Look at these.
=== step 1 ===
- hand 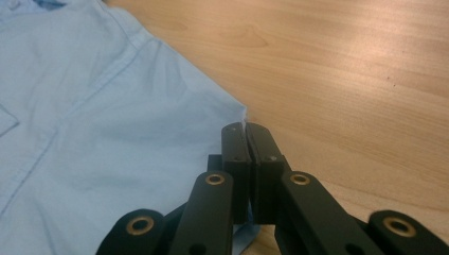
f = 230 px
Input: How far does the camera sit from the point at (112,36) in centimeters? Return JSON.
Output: {"answer_cm": 18.5}
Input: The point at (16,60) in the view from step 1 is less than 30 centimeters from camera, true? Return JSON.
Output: {"answer": true}
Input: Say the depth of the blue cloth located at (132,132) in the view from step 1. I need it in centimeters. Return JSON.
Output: {"answer_cm": 13.7}
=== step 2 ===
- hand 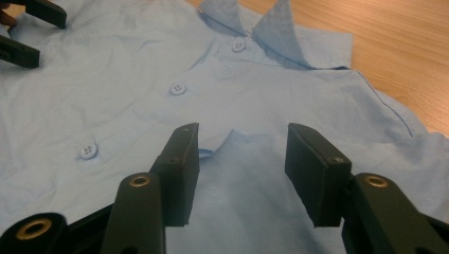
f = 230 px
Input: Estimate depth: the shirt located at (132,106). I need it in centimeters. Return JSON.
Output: {"answer_cm": 17.7}
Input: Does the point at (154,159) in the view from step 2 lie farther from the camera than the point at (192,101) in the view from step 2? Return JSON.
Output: {"answer": false}
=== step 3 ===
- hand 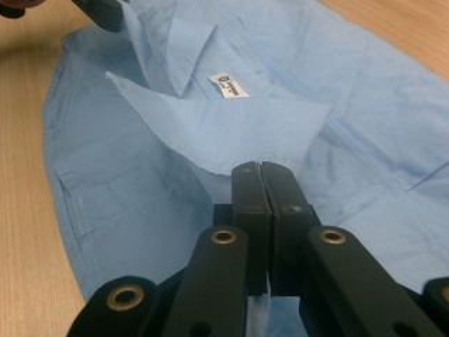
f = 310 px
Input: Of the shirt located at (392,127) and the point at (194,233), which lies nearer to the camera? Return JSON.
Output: {"answer": "point at (194,233)"}
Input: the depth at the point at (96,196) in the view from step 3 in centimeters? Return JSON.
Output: {"answer_cm": 18.9}
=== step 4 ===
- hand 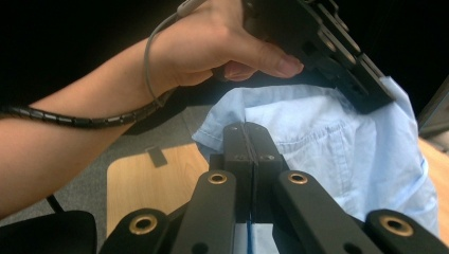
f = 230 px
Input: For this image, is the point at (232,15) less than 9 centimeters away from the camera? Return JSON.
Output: {"answer": false}
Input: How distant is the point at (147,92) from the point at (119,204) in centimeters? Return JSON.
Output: {"answer_cm": 23.3}
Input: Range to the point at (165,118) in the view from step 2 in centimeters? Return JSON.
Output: {"answer_cm": 16.5}
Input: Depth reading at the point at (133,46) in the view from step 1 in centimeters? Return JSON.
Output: {"answer_cm": 17.7}
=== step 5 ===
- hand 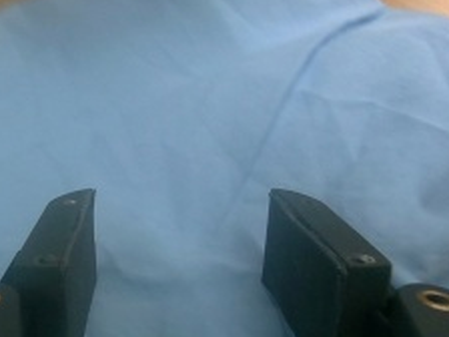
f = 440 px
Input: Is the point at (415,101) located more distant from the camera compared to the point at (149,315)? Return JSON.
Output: {"answer": true}
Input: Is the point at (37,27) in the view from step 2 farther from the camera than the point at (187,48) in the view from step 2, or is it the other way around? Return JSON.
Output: {"answer": "point at (37,27) in the view from step 2"}
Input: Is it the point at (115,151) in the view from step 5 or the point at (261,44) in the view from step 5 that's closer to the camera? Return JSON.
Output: {"answer": "point at (115,151) in the view from step 5"}
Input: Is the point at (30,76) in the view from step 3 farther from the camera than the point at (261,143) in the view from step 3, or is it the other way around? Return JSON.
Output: {"answer": "point at (30,76) in the view from step 3"}
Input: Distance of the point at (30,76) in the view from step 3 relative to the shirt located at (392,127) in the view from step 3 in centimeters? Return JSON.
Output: {"answer_cm": 29.7}
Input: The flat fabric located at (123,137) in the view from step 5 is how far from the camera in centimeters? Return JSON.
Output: {"answer_cm": 16.1}
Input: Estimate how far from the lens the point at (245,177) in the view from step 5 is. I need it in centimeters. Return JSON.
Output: {"answer_cm": 14.0}
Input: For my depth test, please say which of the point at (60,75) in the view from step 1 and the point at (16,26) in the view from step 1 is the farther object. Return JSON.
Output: {"answer": "point at (16,26) in the view from step 1"}
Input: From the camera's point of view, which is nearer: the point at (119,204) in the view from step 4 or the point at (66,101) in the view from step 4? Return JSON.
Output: {"answer": "point at (66,101) in the view from step 4"}
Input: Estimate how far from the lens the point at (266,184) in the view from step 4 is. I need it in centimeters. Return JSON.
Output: {"answer_cm": 7.9}
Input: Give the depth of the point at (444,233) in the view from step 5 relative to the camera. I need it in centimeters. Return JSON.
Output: {"answer_cm": 12.6}
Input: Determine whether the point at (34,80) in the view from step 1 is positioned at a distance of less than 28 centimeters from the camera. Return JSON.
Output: {"answer": true}
